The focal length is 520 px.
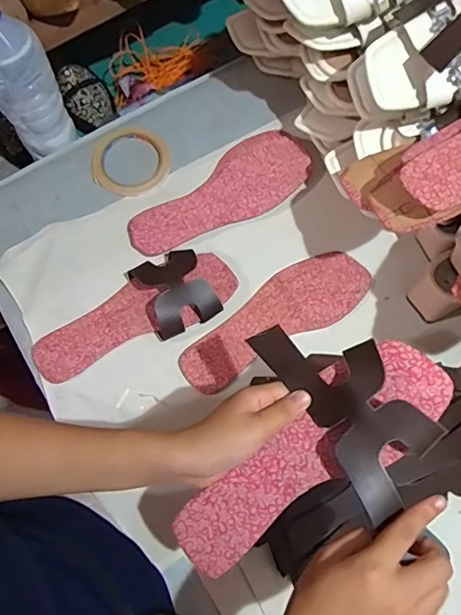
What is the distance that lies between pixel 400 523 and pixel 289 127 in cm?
52.5

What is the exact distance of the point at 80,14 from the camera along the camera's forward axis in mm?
707

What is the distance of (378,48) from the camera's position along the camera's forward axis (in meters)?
0.509

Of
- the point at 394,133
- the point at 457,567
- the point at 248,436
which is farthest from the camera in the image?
the point at 394,133

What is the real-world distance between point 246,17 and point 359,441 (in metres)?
0.568

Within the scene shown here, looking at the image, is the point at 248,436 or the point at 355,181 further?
the point at 355,181

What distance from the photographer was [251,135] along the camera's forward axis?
27.11 inches

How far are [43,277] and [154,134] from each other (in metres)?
0.238

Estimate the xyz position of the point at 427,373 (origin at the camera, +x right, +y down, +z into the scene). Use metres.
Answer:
(0.148, 0.050, 0.390)

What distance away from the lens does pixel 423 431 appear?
0.371 metres

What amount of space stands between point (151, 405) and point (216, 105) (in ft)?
1.362

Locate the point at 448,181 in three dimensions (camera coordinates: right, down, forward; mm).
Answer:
(189, -109, 453)

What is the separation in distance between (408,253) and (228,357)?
24.9 cm

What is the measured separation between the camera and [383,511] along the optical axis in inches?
14.42

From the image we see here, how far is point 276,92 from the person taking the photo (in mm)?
722

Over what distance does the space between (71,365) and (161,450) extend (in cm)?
23.6

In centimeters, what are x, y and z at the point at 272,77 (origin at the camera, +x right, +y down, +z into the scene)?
(5.7, -31.8, 72.2)

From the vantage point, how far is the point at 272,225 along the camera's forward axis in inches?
25.29

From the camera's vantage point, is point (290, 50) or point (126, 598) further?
point (290, 50)

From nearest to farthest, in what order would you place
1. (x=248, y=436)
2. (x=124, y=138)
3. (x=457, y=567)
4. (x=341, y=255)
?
1. (x=248, y=436)
2. (x=457, y=567)
3. (x=341, y=255)
4. (x=124, y=138)

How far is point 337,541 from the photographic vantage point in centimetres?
36.2

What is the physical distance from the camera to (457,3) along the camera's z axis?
0.491 m

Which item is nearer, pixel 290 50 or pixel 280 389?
pixel 280 389
